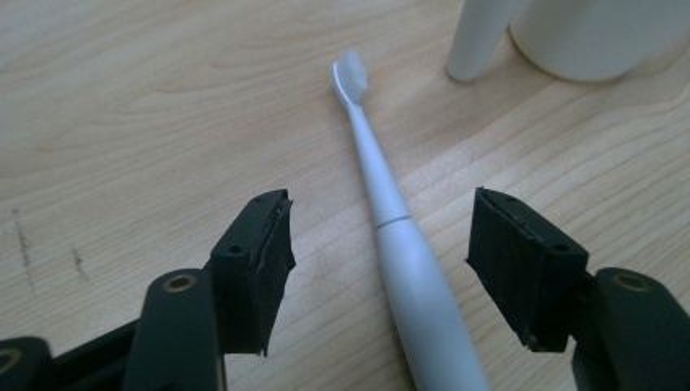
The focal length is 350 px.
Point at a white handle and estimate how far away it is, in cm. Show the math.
Pixel: (432, 329)
Edge pixels: (396, 322), (454, 300)
Apparent size = sqrt((454 - 396)^2 + (322 - 300)^2) = 62 px
Real size ≈ 2.3 cm
Distance from the camera = focal length * real size / apparent size = 350 * 2.3 / 62 = 13.0 cm
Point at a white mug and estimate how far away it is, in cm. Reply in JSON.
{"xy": [585, 38], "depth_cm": 15.0}
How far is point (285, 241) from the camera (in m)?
0.10
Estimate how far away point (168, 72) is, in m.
0.18
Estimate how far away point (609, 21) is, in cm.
14.0
